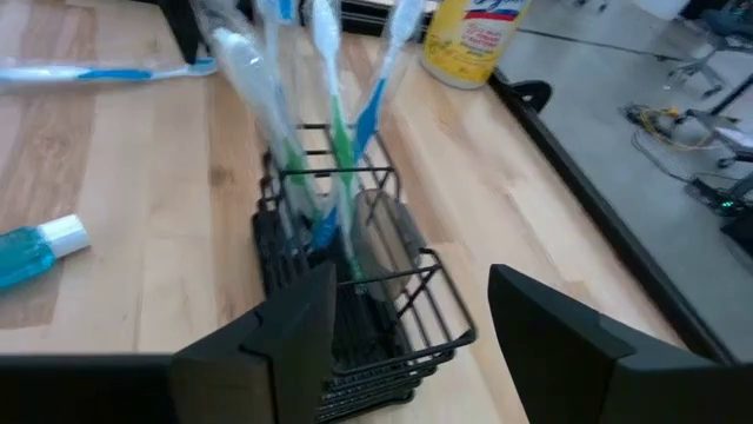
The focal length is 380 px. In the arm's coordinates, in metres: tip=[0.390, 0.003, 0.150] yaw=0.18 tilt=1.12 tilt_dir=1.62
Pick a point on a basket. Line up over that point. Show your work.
Basket: at (353, 306)
Where the gripper would land: (352, 374)
Offset right in the picture ≈ 0.016 m
Offset up in the picture ≈ 0.077 m
Picture right, in the arm's axes = (cos(yaw), sin(yaw)) = (cos(0.18), sin(0.18)) = (0.984, 0.179)
Picture up, in the arm's axes = (-sin(yaw), cos(yaw)) = (-0.179, 0.984)
Move = offset right × picture right + offset up × picture up = 0.016 × (0.984, 0.179) + 0.077 × (-0.179, 0.984) = (0.002, 0.079) m
Goal = tip + move = (0.390, 0.003) + (0.002, 0.079) = (0.392, 0.082) m
Distance to move = √(0.002² + 0.079²) = 0.079 m
Lined up before the move (within 0.02 m)? 0.079 ≥ 0.02, so no
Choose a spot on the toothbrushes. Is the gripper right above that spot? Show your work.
Toothbrushes: at (332, 71)
Where the gripper would land: (352, 374)
Offset right in the picture ≈ -0.032 m
Offset up in the picture ≈ 0.150 m
Picture right, in the arm's axes = (cos(yaw), sin(yaw)) = (cos(0.18), sin(0.18)) = (0.984, 0.179)
Picture up, in the arm's axes = (-sin(yaw), cos(yaw)) = (-0.179, 0.984)
Move = offset right × picture right + offset up × picture up = -0.032 × (0.984, 0.179) + 0.150 × (-0.179, 0.984) = (-0.058, 0.142) m
Goal = tip + move = (0.390, 0.003) + (-0.058, 0.142) = (0.332, 0.145) m
Distance to move = √((-0.058)² + 0.142²) = 0.153 m
Lined up (within 0.02 m)? 0.153 ≥ 0.02, so no
